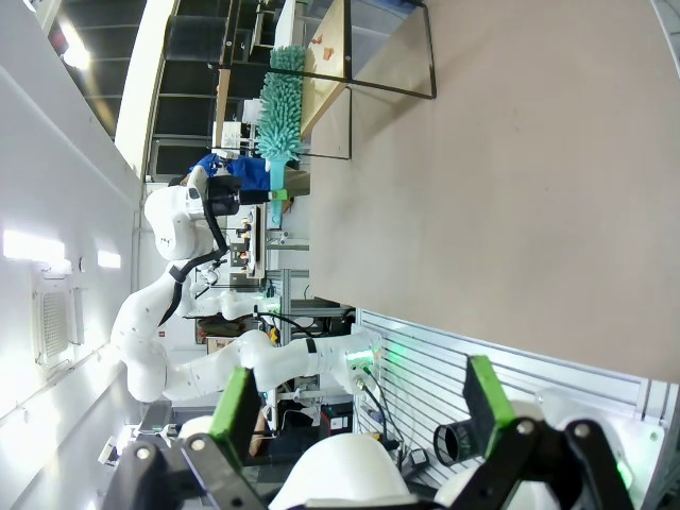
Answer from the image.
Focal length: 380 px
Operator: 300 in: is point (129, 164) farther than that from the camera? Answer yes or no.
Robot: No
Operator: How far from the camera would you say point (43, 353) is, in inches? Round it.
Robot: Approximately 87 in
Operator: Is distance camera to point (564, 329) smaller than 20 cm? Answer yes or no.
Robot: No
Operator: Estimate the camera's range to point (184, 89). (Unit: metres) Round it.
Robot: Approximately 5.25 m
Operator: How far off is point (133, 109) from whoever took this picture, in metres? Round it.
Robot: Approximately 4.90 m
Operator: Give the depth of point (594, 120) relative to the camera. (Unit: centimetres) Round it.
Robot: Approximately 30 cm
